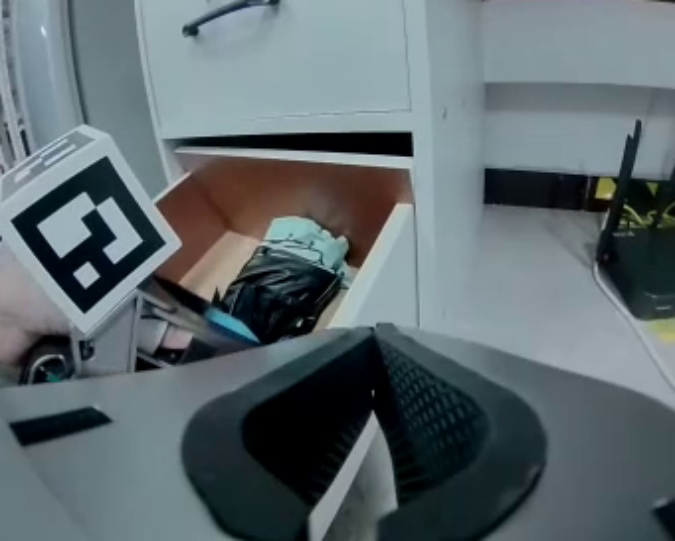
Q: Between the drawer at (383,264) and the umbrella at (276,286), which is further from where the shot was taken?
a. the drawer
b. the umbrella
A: b
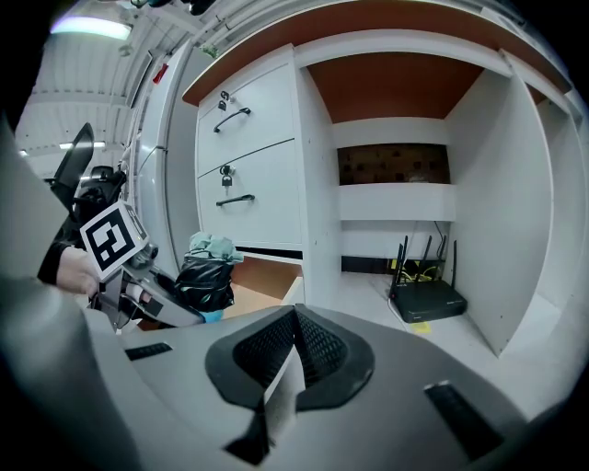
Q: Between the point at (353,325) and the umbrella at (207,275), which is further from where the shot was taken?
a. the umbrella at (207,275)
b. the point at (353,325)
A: a
